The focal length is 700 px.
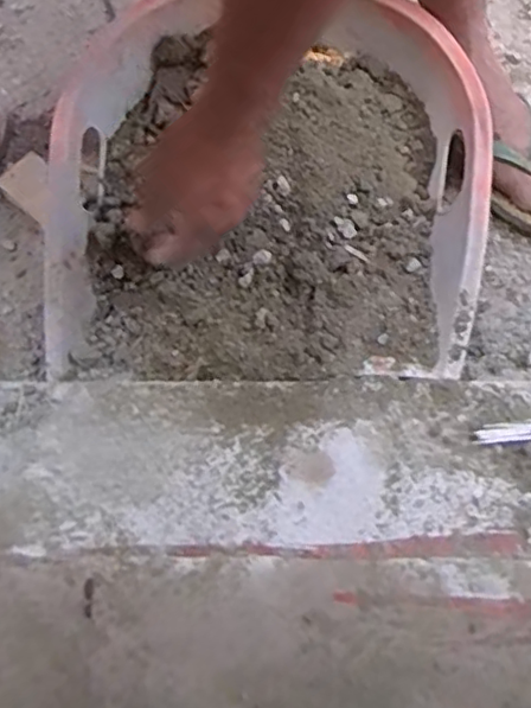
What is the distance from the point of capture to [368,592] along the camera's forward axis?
529 millimetres

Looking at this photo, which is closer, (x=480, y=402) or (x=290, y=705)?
(x=290, y=705)

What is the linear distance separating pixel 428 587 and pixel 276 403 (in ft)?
0.618

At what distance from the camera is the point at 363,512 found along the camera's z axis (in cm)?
55.6

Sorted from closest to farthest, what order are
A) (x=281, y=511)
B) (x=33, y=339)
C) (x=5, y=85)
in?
(x=281, y=511) < (x=33, y=339) < (x=5, y=85)

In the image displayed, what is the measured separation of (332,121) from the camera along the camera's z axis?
0.685 meters

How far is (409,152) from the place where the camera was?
2.288 feet

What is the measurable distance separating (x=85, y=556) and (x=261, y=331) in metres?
0.237

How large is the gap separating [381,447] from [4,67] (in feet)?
2.202

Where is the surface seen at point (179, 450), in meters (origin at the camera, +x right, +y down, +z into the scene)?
(-0.071, 0.079, 0.601)

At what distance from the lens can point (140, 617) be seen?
21.57 inches

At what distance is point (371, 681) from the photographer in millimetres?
507

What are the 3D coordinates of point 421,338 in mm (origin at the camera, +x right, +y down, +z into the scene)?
(139, -14, 613)

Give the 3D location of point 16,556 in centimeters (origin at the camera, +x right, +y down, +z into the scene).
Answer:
(-19.5, 15.8, 58.3)

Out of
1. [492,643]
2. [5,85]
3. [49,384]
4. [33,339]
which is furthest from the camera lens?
[5,85]

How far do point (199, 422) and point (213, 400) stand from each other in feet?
0.074

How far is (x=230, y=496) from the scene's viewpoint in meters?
0.578

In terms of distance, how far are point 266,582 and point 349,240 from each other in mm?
315

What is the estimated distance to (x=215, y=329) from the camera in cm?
64.9

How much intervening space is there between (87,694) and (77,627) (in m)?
0.045

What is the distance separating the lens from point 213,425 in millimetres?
606

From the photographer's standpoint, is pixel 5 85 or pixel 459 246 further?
pixel 5 85

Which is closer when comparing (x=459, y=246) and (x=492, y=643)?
(x=492, y=643)
